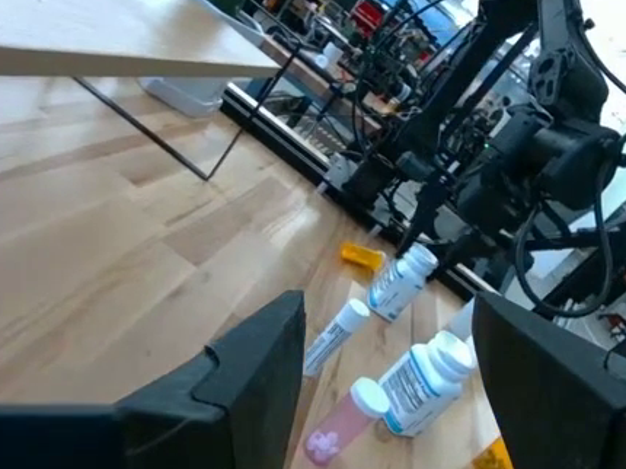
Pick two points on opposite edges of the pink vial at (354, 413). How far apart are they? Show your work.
Actual span ≈ 6.7 cm
Edges: (310, 458), (381, 387)
Span in the image = √((381 − 310)² + (458 − 387)²) = 100 px
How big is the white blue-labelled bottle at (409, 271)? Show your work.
Actual span ≈ 9.2 cm
Edges: (375, 310), (428, 251)
Span in the image = √((428 − 375)² + (310 − 251)²) = 79 px
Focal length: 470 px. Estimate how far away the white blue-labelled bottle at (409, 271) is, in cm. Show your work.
Distance = focal length × actual span / span in the image = 470 × 9.2 / 79 = 54.7 cm
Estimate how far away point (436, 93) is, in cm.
68.6
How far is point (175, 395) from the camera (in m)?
0.061
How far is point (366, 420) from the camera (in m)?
0.289
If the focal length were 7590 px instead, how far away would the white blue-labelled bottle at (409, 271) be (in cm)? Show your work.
Distance = focal length × actual span / span in the image = 7590 × 9.2 / 79 = 883.9 cm
